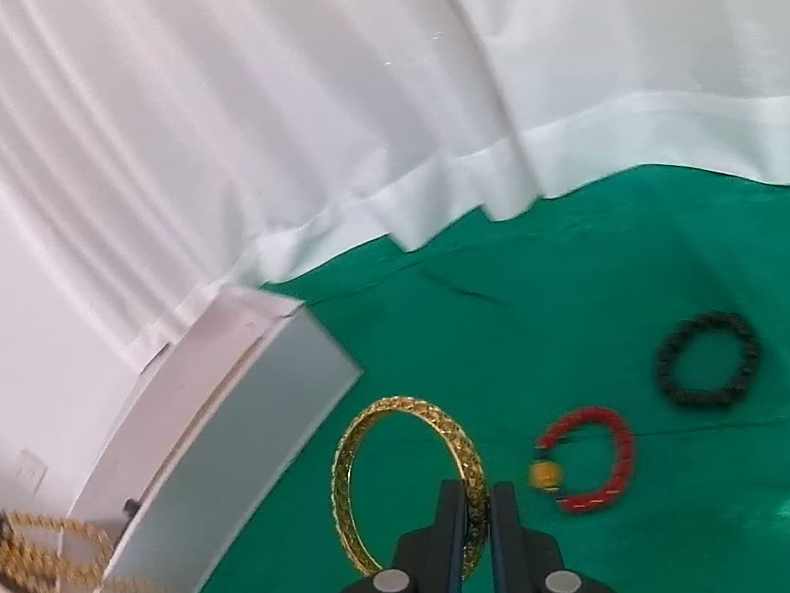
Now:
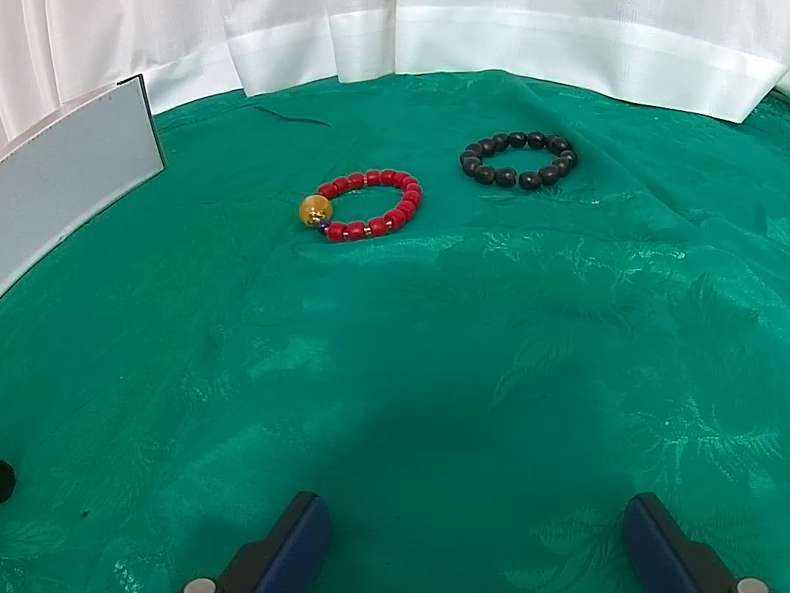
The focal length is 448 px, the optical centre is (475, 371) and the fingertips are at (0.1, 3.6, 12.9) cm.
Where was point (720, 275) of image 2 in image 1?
out of view
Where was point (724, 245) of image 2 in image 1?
out of view
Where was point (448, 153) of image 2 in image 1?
[637, 356]
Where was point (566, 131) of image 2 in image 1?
[739, 305]
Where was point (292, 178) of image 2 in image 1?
[499, 408]
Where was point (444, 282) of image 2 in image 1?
[686, 568]
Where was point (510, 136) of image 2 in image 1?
[691, 321]
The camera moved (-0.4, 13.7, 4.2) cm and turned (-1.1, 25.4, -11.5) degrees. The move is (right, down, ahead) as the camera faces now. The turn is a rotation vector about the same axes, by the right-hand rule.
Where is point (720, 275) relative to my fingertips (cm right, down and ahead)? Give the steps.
Match in image 1: out of view, so can't triangulate
Depth by eye ≈ 18.3 cm
Right of the camera ≈ 11.4 cm
Down from the camera ≈ -4.5 cm
Offset = (right, down, depth) - fingertips = (11.4, -4.5, 18.3) - (0.1, 3.6, 12.9) = (11.3, -8.1, 5.4) cm
Would closing now pinch that exact spot? no
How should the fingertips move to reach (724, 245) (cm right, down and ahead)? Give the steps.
Match in image 1: out of view, so can't triangulate
Depth by eye ≈ 20.0 cm
Right of the camera ≈ 13.0 cm
Down from the camera ≈ -6.6 cm
Offset = (right, down, depth) - fingertips = (13.0, -6.6, 20.0) - (0.1, 3.6, 12.9) = (12.9, -10.2, 7.1) cm
Would closing now pinch that exact spot? no
